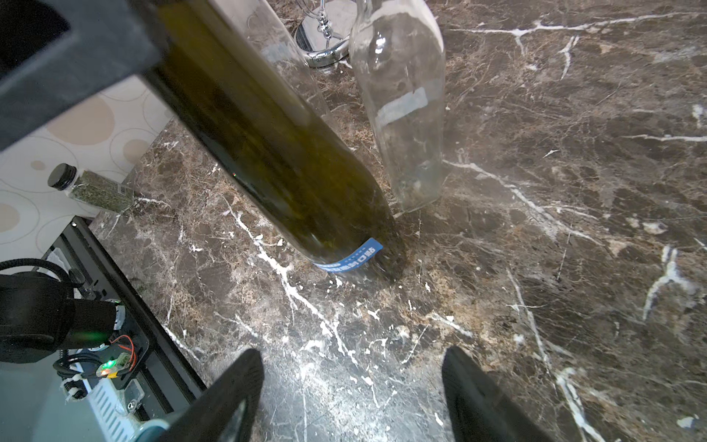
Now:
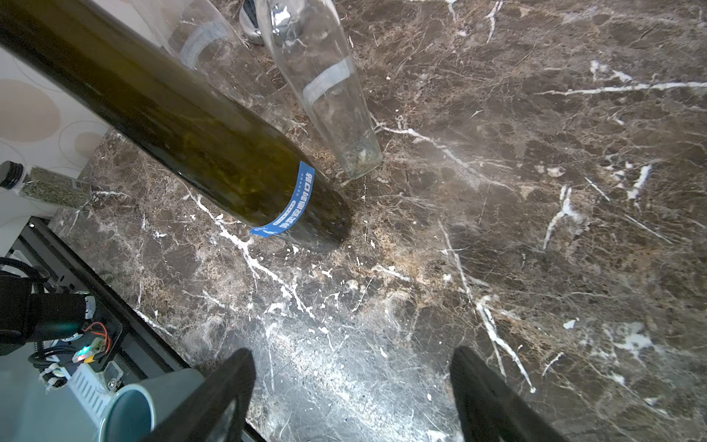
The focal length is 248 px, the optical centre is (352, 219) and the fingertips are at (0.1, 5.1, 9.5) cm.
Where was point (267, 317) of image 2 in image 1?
[304, 355]
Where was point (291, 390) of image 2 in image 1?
out of view
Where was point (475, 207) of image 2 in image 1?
[553, 258]
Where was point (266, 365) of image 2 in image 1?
[299, 412]
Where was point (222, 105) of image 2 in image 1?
[306, 119]
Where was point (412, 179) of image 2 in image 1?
[475, 219]
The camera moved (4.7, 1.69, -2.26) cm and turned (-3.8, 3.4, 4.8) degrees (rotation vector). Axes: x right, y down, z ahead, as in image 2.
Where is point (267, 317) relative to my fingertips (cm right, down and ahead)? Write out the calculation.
Match in image 1: (304, 355)
Lens distortion: small
Corrected for the turn = (304, 355) rotated by (3.8, -3.4, -4.8) degrees = (301, 340)
Shift in x = 301 - 267 = 34 px
Pixels from centre = 301 - 352 = -51 px
Depth = (focal length × move right - pixels from centre × move ahead) / shift = (248 × 4.7 - (-51) × (-2.26)) / 34 = (1165.6 - 115.26) / 34 = 1050.34 / 34 = 30.9 cm
Right of the camera ≈ -10.5 cm
Down from the camera ≈ 11.4 cm
Offset = (right, down, depth) - fingertips = (-10.5, 11.4, 30.9) - (0.1, 5.1, 9.5) = (-10.6, 6.3, 21.4) cm
If I closed now, would that point be between the fingertips? no
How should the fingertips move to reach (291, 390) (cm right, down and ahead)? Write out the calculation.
Match in image 1: out of view, so can't triangulate
Estimated depth ≈ 28.7 cm
Right of the camera ≈ -7.1 cm
Down from the camera ≈ 18.5 cm
Offset = (right, down, depth) - fingertips = (-7.1, 18.5, 28.7) - (0.1, 5.1, 9.5) = (-7.2, 13.4, 19.2) cm
If I closed now, would that point be between the fingertips? no
